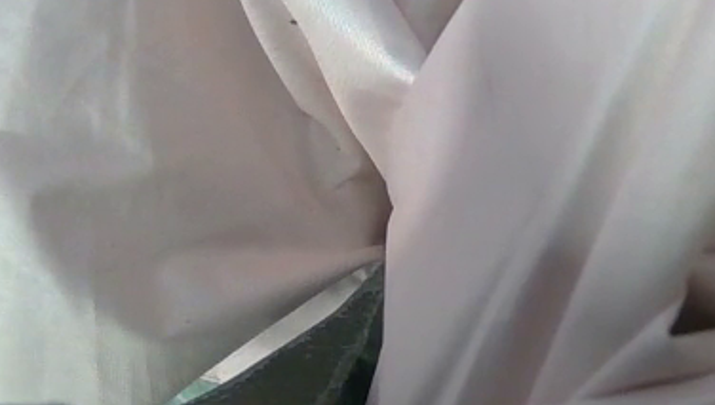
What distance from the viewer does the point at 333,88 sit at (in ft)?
0.46

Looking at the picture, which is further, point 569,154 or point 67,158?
point 67,158

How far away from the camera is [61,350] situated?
0.477 feet

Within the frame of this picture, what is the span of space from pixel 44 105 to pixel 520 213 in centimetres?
8.4

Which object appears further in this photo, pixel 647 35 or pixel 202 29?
pixel 202 29

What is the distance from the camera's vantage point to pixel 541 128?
0.320 feet

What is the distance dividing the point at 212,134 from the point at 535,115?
6.5cm

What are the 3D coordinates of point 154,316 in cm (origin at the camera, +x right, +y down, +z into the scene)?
(-3.2, 1.8, 14.3)

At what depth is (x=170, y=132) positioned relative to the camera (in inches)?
5.70

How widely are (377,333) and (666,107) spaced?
0.04 meters

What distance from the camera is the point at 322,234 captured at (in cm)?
14.9

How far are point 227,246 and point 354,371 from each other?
0.06 m

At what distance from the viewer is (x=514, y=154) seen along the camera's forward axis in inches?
3.87

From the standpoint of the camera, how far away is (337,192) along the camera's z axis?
14.9 cm

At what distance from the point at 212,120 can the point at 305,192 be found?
2.0 centimetres

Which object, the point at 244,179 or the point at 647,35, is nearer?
the point at 647,35

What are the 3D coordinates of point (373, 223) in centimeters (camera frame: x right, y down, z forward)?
(0.3, 0.4, 15.0)

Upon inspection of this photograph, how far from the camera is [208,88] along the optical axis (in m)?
0.15

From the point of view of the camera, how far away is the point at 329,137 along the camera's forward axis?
14.8 cm

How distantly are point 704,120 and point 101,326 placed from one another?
101 mm

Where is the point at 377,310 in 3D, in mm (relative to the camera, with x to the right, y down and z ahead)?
(3, 15, 114)
